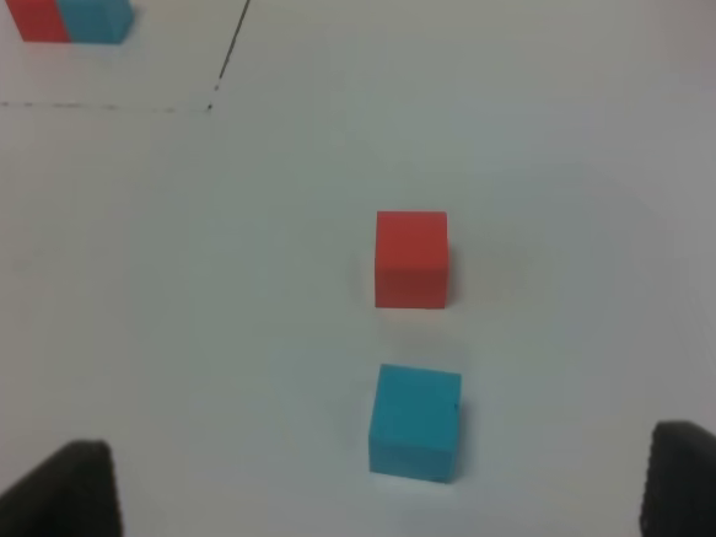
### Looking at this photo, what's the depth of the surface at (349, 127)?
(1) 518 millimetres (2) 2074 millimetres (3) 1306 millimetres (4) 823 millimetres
(1) 518 millimetres

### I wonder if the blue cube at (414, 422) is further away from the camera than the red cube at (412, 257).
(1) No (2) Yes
(1) No

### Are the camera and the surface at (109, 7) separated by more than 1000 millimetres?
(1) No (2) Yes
(1) No

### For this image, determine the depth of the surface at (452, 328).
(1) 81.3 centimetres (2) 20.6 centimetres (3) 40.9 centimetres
(3) 40.9 centimetres

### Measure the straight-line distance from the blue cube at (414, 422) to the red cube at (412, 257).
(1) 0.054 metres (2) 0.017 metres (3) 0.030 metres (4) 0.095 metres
(4) 0.095 metres

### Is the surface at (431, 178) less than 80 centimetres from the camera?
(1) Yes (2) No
(1) Yes

